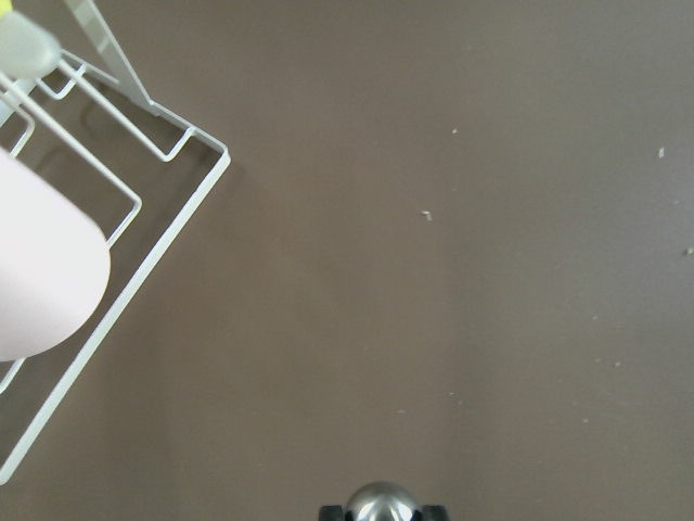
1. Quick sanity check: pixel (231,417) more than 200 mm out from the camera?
yes
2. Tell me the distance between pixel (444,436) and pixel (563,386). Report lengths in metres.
Between pixel (444,436) and pixel (563,386), the distance is 0.080 m.
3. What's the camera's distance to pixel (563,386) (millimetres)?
The z-distance from the camera to pixel (563,386) is 306 mm.
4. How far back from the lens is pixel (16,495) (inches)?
The estimated depth of pixel (16,495) from the camera is 10.5 in.
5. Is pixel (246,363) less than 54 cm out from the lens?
yes
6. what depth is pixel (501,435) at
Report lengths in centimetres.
From the lens, pixel (501,435) is about 29.6 cm away.
